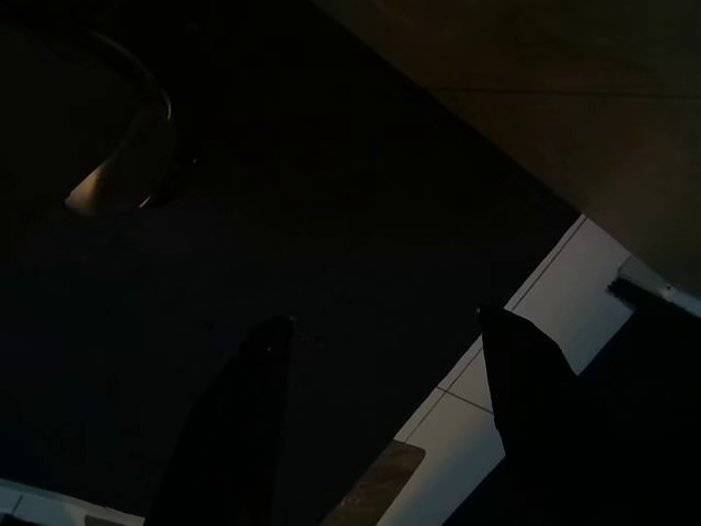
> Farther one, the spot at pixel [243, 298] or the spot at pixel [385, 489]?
the spot at pixel [385, 489]
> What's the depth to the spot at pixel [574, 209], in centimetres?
68.2 centimeters
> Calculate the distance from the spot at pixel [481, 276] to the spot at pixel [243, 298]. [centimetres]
36.2 centimeters
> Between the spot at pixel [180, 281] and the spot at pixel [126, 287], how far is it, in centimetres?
8.5 centimeters
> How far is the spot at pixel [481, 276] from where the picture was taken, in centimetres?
69.2 centimeters
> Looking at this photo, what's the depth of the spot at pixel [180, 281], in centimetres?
60.8 centimeters
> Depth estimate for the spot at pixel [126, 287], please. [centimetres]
62.4 centimeters
